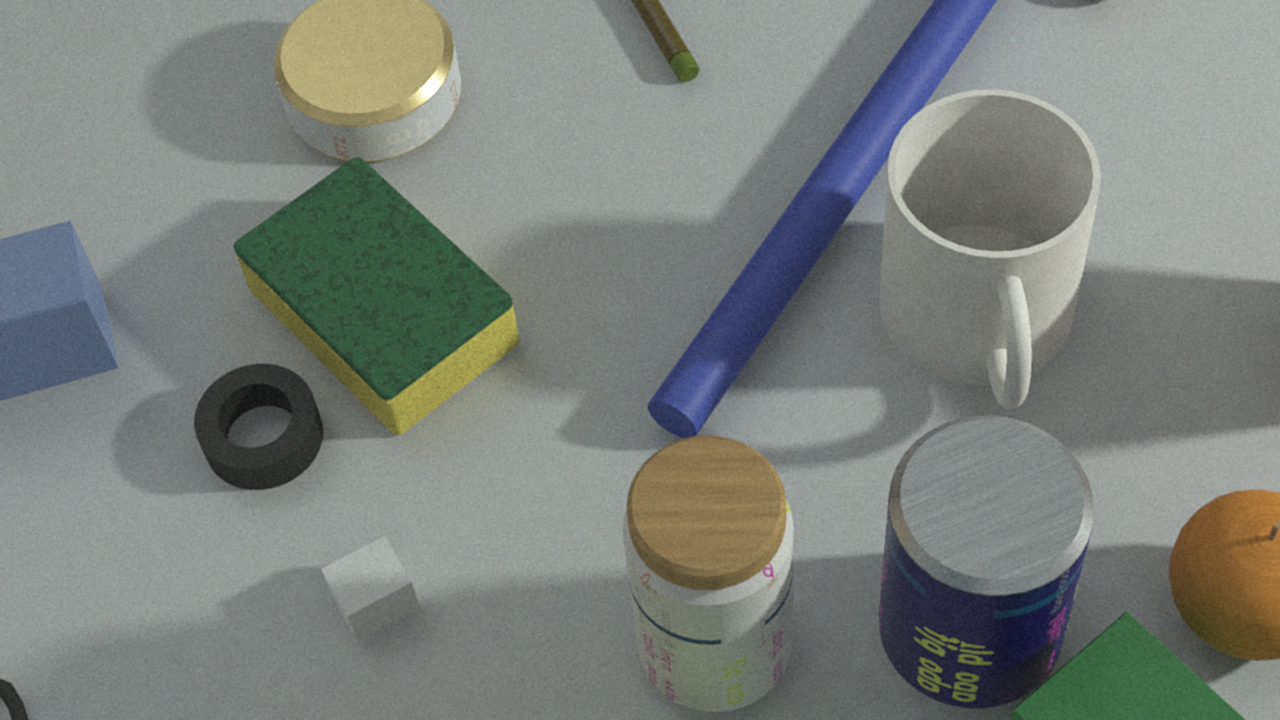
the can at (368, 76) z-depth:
1009 mm.
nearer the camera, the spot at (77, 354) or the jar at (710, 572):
The jar at (710, 572).
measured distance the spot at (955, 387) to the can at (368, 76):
306 mm.
